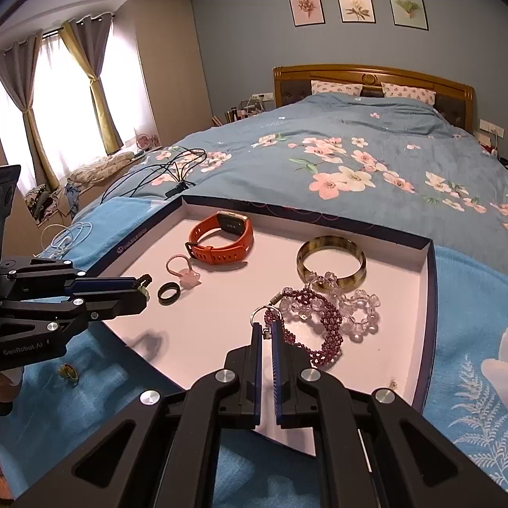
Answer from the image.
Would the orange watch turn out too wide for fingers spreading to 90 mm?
no

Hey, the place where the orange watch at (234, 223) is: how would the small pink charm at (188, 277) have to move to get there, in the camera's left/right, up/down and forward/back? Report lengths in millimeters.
37 right / 55 up / 37 forward

